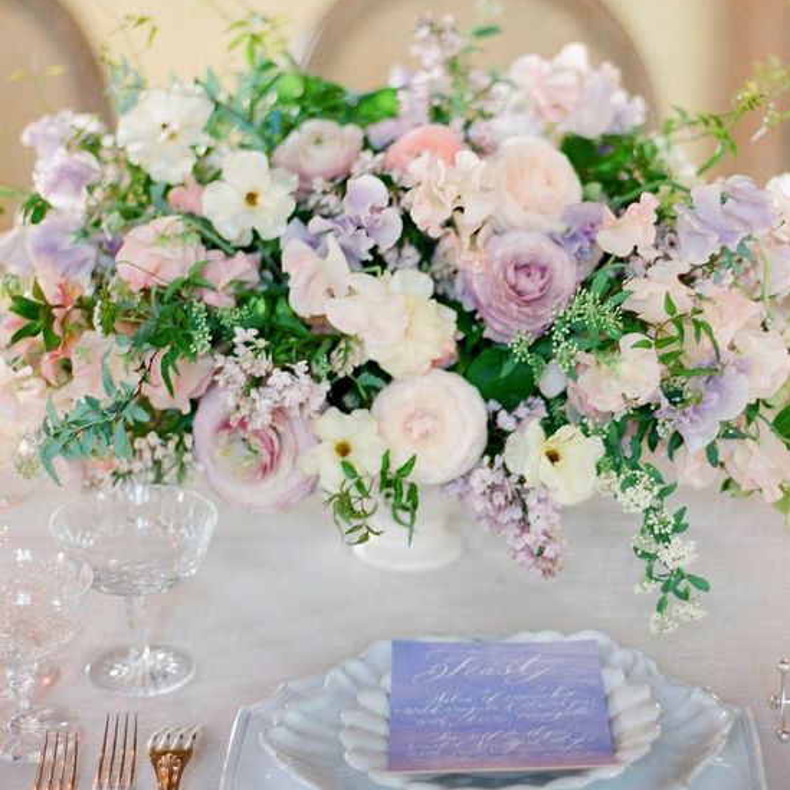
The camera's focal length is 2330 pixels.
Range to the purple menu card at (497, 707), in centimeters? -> 141.1
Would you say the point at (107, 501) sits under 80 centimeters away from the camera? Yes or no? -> no
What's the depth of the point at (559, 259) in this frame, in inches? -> 58.3
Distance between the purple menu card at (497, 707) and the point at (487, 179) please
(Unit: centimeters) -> 34.3
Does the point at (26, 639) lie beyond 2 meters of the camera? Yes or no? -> no
